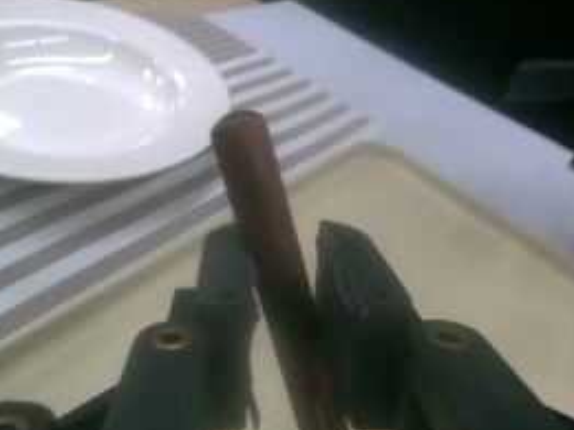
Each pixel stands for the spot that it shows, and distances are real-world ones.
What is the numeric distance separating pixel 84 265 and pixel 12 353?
6.1cm

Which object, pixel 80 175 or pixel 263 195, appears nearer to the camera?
pixel 263 195

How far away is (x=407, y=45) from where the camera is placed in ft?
2.528

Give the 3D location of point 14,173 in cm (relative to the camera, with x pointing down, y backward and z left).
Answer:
(-2.0, -21.3, 12.8)

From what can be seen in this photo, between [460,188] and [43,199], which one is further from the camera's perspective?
[460,188]

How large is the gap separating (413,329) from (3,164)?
0.217 m

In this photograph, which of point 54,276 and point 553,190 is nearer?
point 54,276

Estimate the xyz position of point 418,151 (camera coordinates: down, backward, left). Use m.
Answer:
(-0.054, -0.427, -0.111)

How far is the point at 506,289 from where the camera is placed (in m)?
0.319

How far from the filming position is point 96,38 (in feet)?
1.144

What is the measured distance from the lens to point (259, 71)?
44.5cm

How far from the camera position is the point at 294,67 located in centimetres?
47.3

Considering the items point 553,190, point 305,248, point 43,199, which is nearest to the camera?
point 43,199

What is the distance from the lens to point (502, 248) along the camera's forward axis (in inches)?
13.79

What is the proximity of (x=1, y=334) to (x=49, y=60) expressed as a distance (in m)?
0.220

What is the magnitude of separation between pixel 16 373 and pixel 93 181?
9.4 cm

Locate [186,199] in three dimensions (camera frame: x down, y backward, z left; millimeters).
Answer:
(-9, -289, 62)

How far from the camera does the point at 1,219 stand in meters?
0.232

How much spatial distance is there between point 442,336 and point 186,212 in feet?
0.745

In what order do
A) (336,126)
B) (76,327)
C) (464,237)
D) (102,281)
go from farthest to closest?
(336,126)
(464,237)
(102,281)
(76,327)

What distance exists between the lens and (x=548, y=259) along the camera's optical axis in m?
0.350

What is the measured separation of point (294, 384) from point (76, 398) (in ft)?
0.426

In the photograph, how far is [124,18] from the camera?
0.364 m
